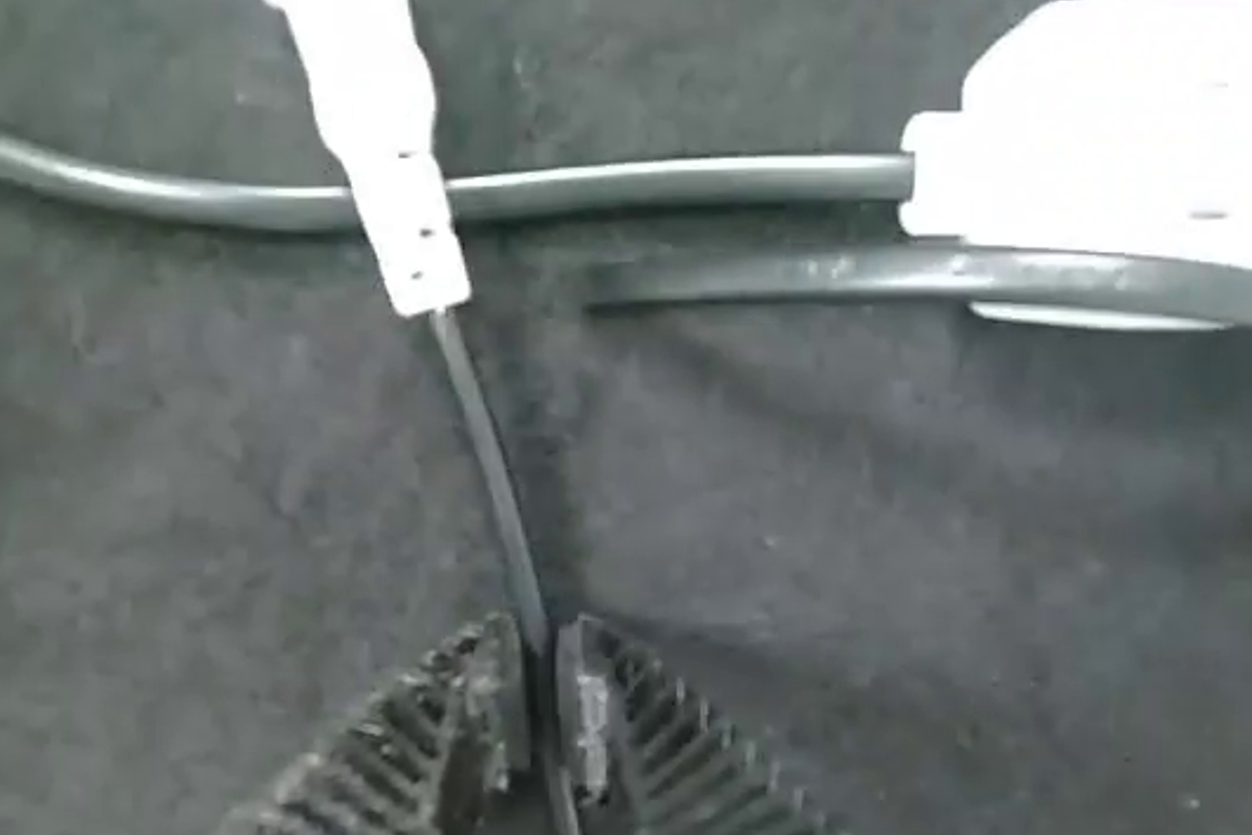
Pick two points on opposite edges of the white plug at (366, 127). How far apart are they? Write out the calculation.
Physical span: about 1.3 cm
Opposite edges: (327, 144), (435, 99)
Span in the image = sqrt((435 - 327)^2 + (144 - 99)^2) = 117 px
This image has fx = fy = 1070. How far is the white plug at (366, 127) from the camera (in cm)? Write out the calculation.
Depth = focal length * physical span / span in the image = 1070 * 1.3 / 117 = 11.9 cm
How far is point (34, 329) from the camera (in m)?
0.119
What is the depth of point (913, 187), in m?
0.117
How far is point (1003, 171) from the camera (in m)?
0.114
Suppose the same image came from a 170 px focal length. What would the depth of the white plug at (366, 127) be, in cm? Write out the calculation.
Depth = focal length * physical span / span in the image = 170 * 1.3 / 117 = 1.9 cm
